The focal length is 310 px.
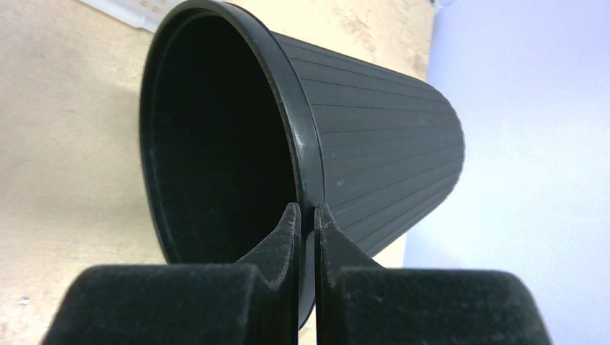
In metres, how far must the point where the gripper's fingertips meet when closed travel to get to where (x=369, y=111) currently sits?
0.071

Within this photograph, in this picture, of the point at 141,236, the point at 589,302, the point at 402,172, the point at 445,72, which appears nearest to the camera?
the point at 402,172

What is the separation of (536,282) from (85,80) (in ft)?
1.998

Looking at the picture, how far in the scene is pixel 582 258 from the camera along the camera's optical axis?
421mm

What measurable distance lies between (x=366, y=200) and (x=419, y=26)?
597 millimetres

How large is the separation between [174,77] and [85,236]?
166 millimetres

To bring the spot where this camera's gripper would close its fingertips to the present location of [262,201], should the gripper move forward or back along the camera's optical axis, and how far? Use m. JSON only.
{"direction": "forward", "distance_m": 0.127}

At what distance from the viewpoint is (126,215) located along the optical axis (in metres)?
0.294

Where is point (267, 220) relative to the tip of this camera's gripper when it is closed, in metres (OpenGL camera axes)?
(-0.036, -0.022, -0.126)

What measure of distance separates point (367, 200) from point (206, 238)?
0.156m

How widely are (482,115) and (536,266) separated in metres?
0.271

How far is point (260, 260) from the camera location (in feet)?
0.268

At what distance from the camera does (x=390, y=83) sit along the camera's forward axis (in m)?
0.215

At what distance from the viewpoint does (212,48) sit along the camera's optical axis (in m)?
0.213

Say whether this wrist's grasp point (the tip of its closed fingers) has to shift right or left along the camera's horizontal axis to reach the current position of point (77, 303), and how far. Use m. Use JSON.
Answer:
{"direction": "left", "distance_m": 0.023}

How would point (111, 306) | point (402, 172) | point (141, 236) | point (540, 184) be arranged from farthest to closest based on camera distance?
1. point (540, 184)
2. point (141, 236)
3. point (402, 172)
4. point (111, 306)

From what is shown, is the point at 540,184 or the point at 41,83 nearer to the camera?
the point at 41,83

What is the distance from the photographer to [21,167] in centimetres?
24.6

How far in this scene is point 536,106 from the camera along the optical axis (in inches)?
19.92

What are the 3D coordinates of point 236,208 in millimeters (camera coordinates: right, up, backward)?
(-65, -27, -273)

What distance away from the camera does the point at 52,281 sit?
0.259 m

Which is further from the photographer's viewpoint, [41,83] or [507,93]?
[507,93]

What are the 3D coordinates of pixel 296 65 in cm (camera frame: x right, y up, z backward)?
(-0.7, 5.4, -14.9)

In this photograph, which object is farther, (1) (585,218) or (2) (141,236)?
(1) (585,218)

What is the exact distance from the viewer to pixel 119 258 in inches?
11.40

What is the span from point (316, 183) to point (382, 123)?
0.244 feet

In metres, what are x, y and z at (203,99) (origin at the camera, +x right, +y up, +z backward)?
(-0.084, 0.062, -0.245)
